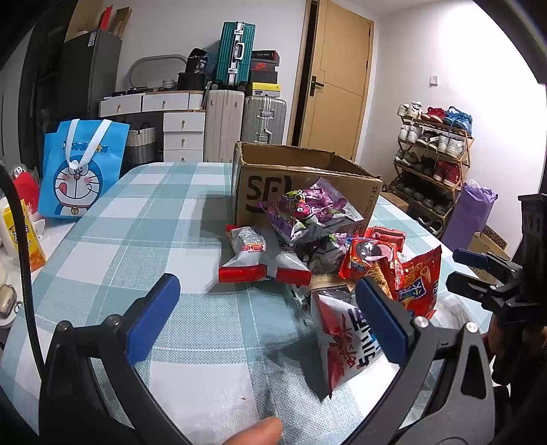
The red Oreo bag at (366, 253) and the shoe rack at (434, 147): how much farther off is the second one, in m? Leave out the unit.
1.164
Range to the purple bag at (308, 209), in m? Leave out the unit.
0.261
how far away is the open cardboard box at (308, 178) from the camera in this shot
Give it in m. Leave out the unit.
0.321
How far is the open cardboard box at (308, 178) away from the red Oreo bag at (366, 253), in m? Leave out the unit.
0.144
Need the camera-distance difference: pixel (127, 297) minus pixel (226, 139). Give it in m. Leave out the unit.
-1.868
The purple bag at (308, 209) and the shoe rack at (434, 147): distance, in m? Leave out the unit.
2.020
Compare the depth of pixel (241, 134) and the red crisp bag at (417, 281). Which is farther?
pixel (241, 134)
